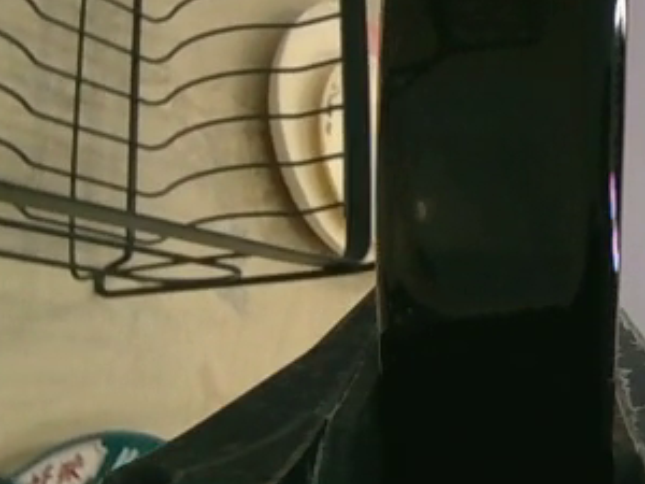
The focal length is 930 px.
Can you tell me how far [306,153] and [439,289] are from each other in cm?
56.7

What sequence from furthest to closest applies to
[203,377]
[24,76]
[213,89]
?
[213,89] > [203,377] > [24,76]

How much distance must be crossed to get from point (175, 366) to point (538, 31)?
494mm

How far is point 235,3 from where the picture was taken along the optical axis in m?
0.67

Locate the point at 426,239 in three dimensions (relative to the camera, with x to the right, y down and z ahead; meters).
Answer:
(0.011, 0.000, 0.094)

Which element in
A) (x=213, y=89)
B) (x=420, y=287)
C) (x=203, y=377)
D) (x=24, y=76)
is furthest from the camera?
(x=213, y=89)

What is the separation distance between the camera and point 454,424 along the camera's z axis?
9.7cm

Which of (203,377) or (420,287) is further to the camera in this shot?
(203,377)

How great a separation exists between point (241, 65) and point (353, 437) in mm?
589

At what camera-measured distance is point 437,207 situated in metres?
0.09

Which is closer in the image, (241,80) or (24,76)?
(24,76)

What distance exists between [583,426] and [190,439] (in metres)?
0.04

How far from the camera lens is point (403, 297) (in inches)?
3.80

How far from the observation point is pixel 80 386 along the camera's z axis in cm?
50.8

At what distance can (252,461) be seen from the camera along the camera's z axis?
0.08 m

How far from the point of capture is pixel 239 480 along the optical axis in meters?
0.08

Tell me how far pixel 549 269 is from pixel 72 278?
45.1 centimetres

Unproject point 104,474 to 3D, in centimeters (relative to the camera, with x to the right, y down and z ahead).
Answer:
(-9.8, 10.8, 48.8)

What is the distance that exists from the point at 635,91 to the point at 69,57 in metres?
0.56

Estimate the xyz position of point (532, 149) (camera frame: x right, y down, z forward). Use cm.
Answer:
(2.0, -0.9, 8.7)

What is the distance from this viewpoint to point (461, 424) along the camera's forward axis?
0.316 ft

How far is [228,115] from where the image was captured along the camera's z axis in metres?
0.64

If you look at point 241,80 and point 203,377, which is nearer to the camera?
point 203,377
